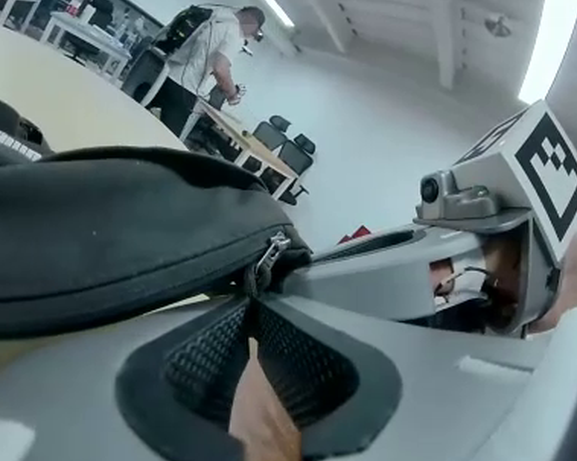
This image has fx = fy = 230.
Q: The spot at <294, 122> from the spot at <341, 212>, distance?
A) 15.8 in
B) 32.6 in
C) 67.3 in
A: C
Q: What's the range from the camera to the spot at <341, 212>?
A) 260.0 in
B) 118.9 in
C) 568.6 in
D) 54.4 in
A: B
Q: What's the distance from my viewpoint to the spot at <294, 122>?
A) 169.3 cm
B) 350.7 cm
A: B
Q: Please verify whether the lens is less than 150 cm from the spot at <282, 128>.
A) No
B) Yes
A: A
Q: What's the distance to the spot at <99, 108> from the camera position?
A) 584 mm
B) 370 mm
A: B
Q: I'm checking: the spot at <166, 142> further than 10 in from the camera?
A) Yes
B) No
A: A
